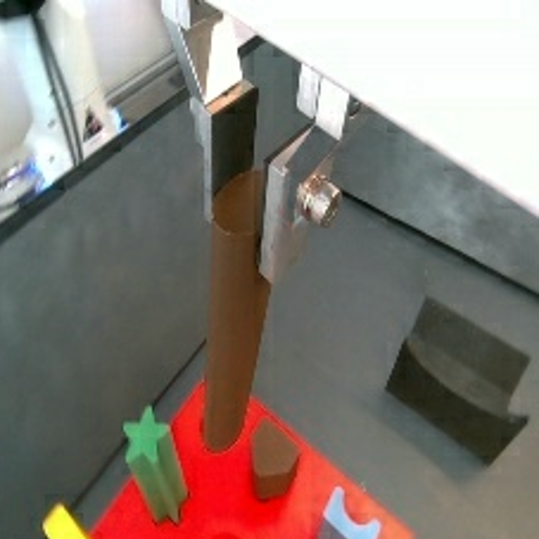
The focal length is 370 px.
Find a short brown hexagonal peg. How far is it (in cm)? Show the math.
Position in the image: (276, 454)
Edge pixels: (252, 459), (297, 459)
Size in pixels = 297 - 252 = 45 px
Real size ≈ 3.8 cm
Depth = focal length × real size / size in pixels = 370 × 3.8 / 45 = 31.2 cm
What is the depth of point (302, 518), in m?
0.335
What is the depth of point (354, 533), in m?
0.280
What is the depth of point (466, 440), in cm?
40.3
